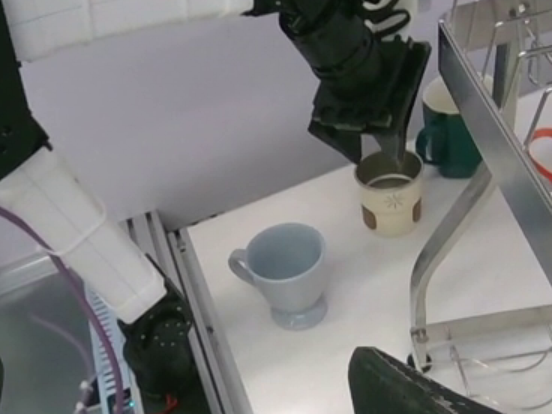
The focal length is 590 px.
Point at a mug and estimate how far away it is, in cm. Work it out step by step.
Pixel: (284, 260)
Opposite edges: (260, 233), (326, 312)
Size in the image = sqrt((326 - 260)^2 + (312 - 233)^2) = 103 px
Real size ≈ 11.9 cm
Depth = focal length * real size / size in the image = 590 * 11.9 / 103 = 68.2 cm
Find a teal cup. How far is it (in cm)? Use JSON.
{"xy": [447, 147], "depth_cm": 70.4}
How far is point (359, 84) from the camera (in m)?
0.512
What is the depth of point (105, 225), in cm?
48.9
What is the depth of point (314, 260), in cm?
63.5
